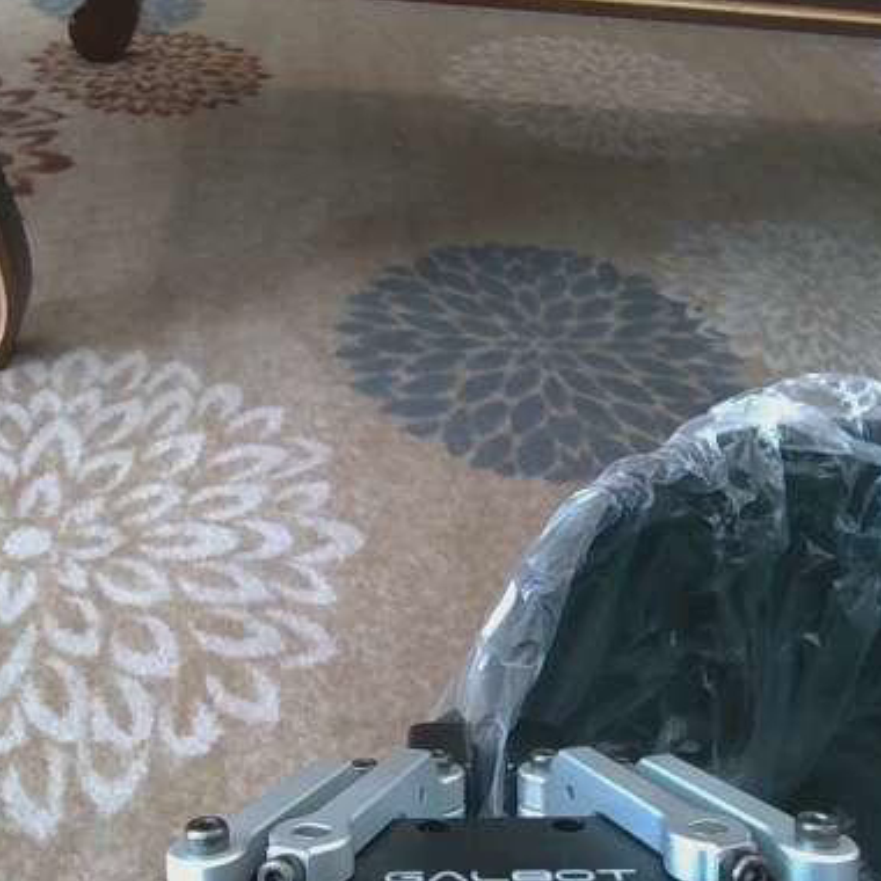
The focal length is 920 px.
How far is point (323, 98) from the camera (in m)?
1.211
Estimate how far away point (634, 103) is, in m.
1.310
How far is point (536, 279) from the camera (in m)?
0.944
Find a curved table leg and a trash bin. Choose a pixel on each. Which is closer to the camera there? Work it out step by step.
Curved table leg: pixel (100, 28), depth ≈ 120.1 cm
Trash bin: pixel (875, 599), depth ≈ 23.5 cm
Comparison: 23.5 < 120.1
Answer: trash bin
